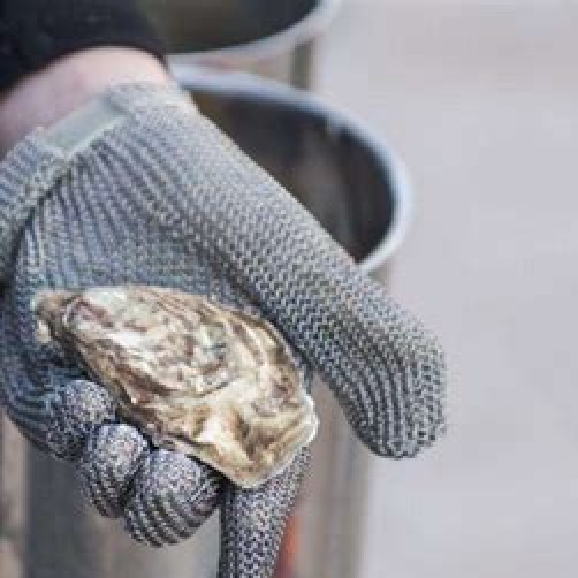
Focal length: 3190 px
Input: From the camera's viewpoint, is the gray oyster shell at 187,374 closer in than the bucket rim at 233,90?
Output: Yes.
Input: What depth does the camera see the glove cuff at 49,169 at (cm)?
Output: 104.9 cm.
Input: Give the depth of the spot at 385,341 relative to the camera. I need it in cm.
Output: 98.8 cm.
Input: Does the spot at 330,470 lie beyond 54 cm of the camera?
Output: Yes.
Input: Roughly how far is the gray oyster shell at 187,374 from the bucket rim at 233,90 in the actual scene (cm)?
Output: 33.9 cm.
